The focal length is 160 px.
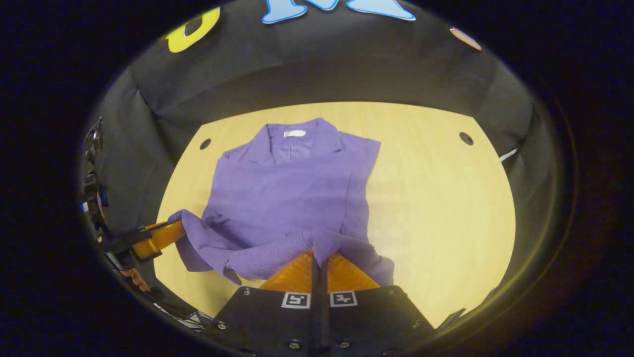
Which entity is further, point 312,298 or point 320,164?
point 320,164

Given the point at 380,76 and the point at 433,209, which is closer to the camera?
the point at 433,209

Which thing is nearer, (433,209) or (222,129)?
(433,209)

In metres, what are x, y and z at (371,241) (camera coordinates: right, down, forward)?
(0.088, 0.109, 0.234)

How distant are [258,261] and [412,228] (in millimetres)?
243

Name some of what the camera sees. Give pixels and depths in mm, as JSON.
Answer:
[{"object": "cardigan", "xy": [291, 189], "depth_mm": 290}, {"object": "hem", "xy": [267, 256], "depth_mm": 139}]

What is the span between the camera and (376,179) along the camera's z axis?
0.291 m

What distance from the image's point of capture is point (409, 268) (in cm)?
19.3

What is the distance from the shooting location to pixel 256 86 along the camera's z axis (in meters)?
0.388

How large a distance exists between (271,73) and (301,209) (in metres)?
0.431

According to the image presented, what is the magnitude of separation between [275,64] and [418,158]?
461mm

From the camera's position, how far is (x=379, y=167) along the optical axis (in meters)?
0.304

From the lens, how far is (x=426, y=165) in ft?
0.939

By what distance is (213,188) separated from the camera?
1.025ft

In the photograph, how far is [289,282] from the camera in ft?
0.280

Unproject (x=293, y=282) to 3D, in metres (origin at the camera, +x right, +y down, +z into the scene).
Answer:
(-0.016, 0.076, 0.086)

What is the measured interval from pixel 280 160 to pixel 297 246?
0.825ft

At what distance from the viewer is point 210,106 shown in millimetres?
451
